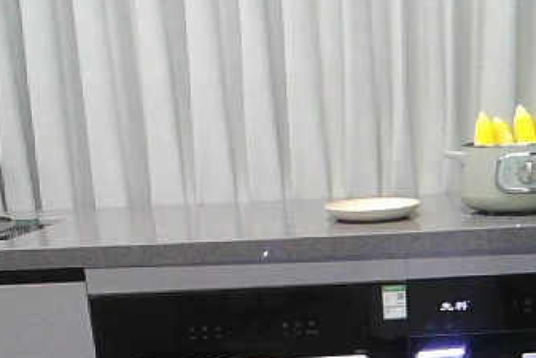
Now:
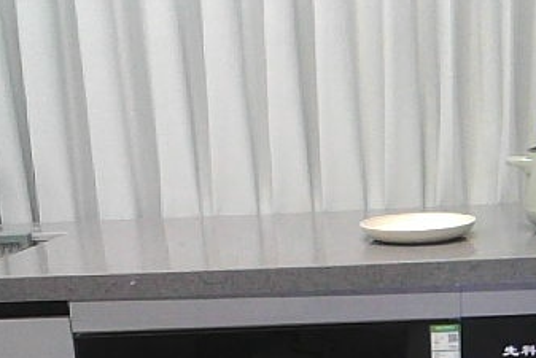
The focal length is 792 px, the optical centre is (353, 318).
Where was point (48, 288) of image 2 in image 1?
[67, 257]
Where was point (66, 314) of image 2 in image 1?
[82, 279]
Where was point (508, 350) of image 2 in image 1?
[444, 306]
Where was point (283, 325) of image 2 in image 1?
[263, 287]
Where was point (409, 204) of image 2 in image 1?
[367, 192]
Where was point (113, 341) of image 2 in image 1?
[122, 301]
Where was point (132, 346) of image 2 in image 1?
[138, 305]
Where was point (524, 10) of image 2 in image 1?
[462, 27]
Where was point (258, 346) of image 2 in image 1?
[242, 304]
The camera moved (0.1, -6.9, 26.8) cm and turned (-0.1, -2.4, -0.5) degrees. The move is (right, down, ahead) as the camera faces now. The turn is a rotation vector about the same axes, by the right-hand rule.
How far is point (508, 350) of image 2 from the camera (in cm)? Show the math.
In image 1: (444, 306)
Lens distortion: small
Corrected for the turn = (444, 306) rotated by (0.1, 2.4, 0.5) degrees = (478, 305)
Disparity in y = 305 − 350 = -45 px
Pixels from centre = 305 − 318 = -13 px
Depth = (focal length × move down − pixels from centre × move ahead) / disparity = (792 × (-6.9) − (-13) × 26.8) / (-45) = (-5464.8 − (-348.4)) / (-45) = -5116.4 / (-45) = 113.7 cm
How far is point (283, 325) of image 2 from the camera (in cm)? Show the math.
In image 1: (263, 287)
Lens distortion: small
Corrected for the turn = (263, 287) rotated by (0.1, 2.4, 0.5) degrees = (297, 285)
Disparity in y = 285 − 325 = -40 px
Pixels from centre = 285 − 318 = -33 px
Depth = (focal length × move down − pixels from centre × move ahead) / disparity = (792 × (-6.9) − (-33) × 26.8) / (-40) = (-5464.8 − (-884.4)) / (-40) = -4580.4 / (-40) = 114.5 cm
